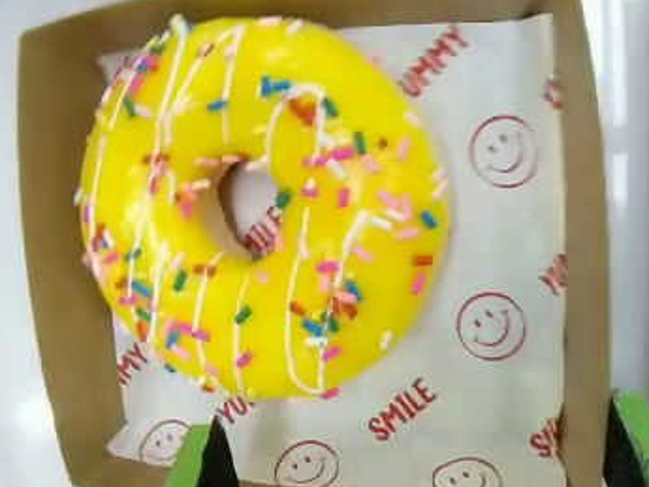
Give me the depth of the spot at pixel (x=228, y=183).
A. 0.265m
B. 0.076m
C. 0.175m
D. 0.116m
C. 0.175m
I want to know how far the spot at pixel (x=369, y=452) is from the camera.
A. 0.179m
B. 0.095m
A. 0.179m
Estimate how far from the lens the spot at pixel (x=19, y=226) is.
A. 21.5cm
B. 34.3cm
A. 21.5cm
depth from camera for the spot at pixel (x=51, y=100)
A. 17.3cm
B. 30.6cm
A. 17.3cm
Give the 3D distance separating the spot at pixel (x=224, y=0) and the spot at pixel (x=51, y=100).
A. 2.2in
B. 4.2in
A. 2.2in
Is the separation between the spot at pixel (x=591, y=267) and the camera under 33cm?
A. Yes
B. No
A. Yes
